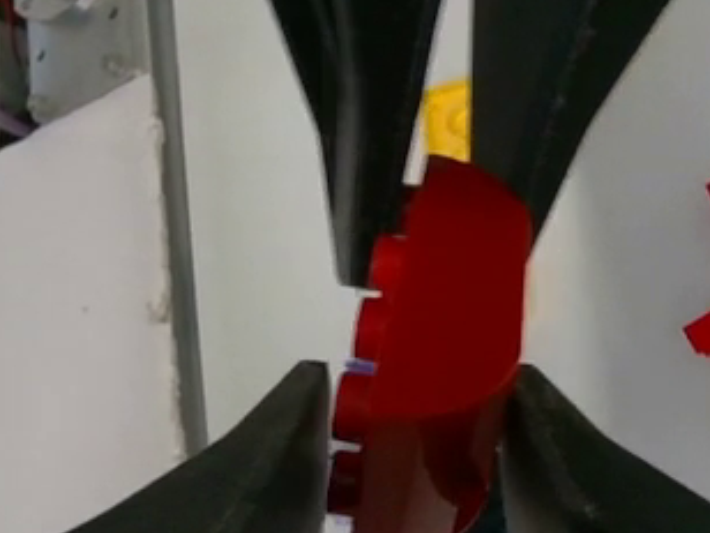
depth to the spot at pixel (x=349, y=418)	12cm
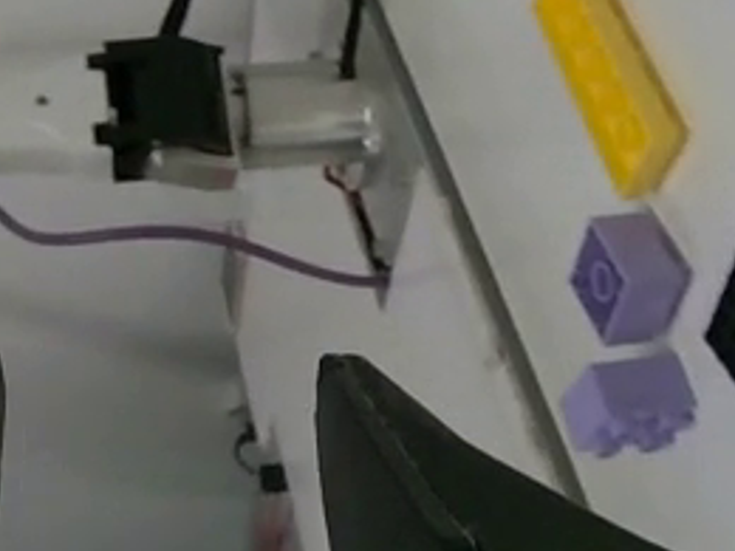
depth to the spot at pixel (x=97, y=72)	62cm
